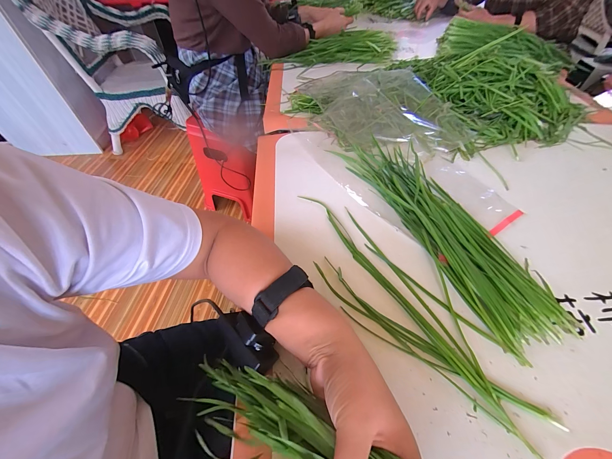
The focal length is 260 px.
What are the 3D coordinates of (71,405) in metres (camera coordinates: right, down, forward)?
(-0.175, 0.131, 0.194)

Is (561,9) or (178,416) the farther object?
(561,9)

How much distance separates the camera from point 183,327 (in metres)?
0.466

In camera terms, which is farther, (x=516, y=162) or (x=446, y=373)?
(x=516, y=162)

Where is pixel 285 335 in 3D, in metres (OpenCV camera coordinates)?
(-0.019, 0.100, 0.246)

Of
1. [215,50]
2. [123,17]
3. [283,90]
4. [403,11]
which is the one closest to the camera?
[283,90]

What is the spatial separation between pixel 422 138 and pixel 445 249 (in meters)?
0.261

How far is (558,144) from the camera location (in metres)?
0.501

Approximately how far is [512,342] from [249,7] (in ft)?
2.941

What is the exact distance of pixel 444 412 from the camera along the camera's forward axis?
24.6 centimetres

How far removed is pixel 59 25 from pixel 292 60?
1.110 meters

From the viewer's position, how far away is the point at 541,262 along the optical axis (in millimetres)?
343

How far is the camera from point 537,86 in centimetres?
50.9

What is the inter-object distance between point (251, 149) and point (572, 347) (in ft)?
3.362

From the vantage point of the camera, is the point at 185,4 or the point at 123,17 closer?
the point at 185,4

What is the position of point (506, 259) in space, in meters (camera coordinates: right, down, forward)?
(0.264, 0.039, 0.342)

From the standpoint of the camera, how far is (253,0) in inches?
26.44

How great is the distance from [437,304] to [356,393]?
0.603ft

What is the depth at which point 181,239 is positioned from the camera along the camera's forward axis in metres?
0.259

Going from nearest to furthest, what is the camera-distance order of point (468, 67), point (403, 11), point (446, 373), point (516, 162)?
point (446, 373)
point (516, 162)
point (468, 67)
point (403, 11)

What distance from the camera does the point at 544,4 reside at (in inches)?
34.29

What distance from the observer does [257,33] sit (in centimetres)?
75.9

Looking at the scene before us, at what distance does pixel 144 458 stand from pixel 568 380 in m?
0.444
